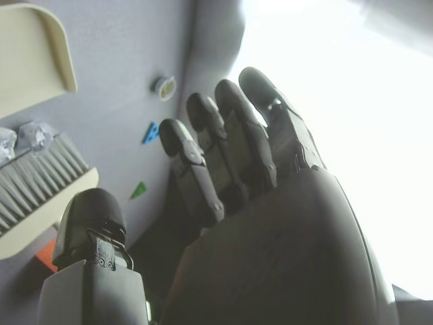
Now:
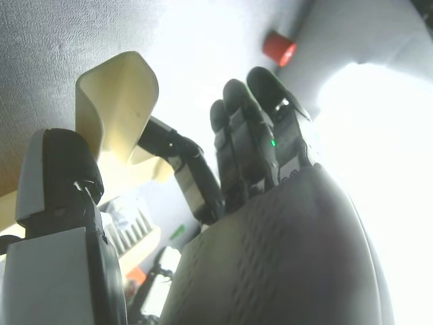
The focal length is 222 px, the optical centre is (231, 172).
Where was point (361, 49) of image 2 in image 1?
out of view
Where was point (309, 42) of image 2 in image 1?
out of view
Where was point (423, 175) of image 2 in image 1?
[343, 75]
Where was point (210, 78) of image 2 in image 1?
out of view
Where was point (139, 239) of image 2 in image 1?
[72, 176]
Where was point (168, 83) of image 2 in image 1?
out of view
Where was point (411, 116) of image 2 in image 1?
[322, 13]
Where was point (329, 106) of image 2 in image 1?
[251, 22]
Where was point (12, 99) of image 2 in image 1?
out of view
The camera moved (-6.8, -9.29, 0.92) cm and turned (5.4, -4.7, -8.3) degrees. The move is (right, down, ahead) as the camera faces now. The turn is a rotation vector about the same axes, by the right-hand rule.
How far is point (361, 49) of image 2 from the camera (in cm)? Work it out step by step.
Same point in image 1: out of view, so can't triangulate
Estimated depth ≈ 30.6 cm
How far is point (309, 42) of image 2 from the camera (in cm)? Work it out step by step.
Same point in image 1: out of view, so can't triangulate
Estimated depth ≈ 34.6 cm
